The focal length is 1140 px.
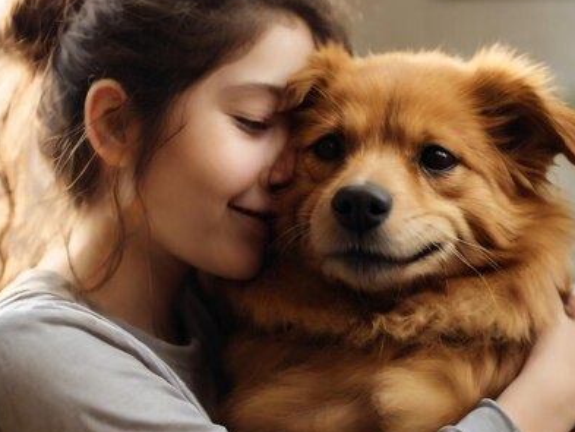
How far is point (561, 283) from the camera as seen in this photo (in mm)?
1487

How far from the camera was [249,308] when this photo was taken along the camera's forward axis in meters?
1.52

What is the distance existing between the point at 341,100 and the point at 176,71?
0.22m

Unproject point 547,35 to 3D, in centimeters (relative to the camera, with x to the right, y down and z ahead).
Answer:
(120, -83, 518)

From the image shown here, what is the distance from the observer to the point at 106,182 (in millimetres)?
1537

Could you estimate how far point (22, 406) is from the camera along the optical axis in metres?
1.24

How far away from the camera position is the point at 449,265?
1.42 metres

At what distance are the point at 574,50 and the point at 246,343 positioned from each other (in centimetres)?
401

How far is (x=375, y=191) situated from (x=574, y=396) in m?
0.34

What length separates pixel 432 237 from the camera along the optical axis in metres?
1.38

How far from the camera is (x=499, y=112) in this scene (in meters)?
1.51

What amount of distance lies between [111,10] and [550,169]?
629mm

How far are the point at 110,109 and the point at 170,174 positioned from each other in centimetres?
13

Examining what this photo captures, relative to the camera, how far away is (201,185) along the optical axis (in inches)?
56.7

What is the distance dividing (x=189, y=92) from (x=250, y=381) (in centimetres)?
38

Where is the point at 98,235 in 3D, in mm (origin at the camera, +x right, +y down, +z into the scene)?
(-251, 25, 1519)

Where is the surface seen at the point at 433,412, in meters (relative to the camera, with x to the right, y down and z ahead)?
(0.17, 0.23, 1.31)

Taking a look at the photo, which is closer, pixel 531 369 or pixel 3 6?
pixel 531 369

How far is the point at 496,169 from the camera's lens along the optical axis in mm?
1473
